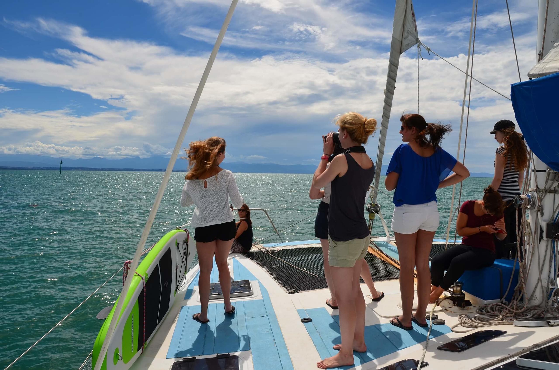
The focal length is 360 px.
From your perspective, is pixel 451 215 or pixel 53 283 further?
pixel 53 283

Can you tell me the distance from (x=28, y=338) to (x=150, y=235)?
884 centimetres

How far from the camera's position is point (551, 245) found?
2.83 m

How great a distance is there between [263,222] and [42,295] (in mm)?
12091

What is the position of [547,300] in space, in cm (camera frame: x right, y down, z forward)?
(211, 91, 287)

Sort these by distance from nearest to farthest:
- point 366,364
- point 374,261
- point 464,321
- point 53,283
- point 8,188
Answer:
point 366,364, point 464,321, point 374,261, point 53,283, point 8,188

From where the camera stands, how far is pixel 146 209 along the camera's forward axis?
2584 centimetres

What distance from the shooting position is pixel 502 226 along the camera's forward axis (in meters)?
3.29

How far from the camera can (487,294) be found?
3.16 meters

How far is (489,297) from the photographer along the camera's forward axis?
3.17m

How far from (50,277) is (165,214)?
14936mm

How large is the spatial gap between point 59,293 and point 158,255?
573 cm

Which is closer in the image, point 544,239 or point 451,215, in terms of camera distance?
point 544,239

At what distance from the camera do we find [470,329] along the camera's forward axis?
2.85m

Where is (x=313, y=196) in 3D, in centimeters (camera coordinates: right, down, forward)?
(23, 8, 251)

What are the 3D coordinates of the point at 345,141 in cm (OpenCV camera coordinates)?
(43, -28, 236)

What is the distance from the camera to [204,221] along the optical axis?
3025mm

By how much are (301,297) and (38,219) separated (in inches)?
804

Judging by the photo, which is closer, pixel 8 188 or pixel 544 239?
pixel 544 239

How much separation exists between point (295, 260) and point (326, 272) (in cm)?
201

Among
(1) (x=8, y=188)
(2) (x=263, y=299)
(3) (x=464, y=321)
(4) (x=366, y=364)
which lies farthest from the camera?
(1) (x=8, y=188)

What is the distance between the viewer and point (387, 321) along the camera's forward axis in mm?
3139

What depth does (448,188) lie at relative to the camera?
6381 cm
